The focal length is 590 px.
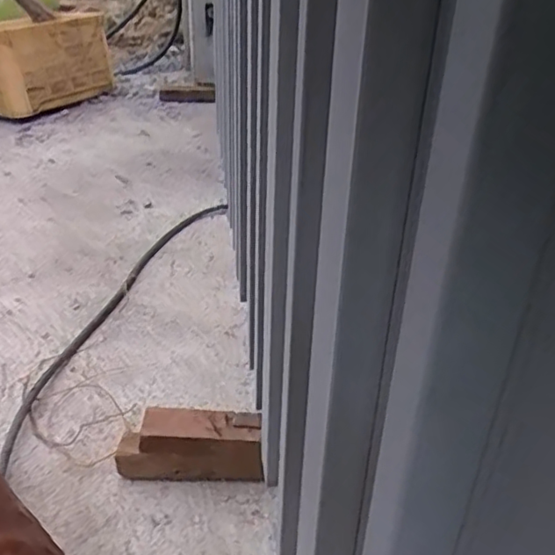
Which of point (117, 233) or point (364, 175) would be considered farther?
point (117, 233)

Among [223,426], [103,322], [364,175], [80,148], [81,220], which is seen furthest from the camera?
[80,148]

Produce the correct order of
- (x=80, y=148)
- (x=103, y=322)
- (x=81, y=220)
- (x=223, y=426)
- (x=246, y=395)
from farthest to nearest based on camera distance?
1. (x=80, y=148)
2. (x=81, y=220)
3. (x=103, y=322)
4. (x=246, y=395)
5. (x=223, y=426)

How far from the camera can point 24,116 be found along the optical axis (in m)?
2.373

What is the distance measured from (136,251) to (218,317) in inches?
13.66

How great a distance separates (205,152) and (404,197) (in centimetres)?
190.7

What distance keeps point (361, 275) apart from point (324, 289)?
0.98 inches

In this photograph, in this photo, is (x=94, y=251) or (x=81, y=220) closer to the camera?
(x=94, y=251)

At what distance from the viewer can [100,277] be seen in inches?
48.41

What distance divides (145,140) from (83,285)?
1.038m

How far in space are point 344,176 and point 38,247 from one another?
1.251 meters

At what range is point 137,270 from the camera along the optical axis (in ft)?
4.067

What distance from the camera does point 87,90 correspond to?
2.604 metres

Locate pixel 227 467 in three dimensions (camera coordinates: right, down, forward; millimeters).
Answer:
(-65, 244, 759)

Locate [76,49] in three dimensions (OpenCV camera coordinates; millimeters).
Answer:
(-865, -982, 2553)

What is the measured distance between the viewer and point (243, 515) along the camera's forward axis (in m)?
0.737

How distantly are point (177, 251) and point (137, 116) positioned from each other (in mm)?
1260

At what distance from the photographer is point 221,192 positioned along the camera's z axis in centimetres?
167.0

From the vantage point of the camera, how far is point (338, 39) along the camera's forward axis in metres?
0.255

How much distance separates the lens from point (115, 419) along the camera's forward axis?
34.51 inches

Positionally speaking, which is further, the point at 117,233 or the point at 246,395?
the point at 117,233

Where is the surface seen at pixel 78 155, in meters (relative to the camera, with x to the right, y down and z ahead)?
(-0.662, -0.405, 1.970)

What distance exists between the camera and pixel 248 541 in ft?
2.298
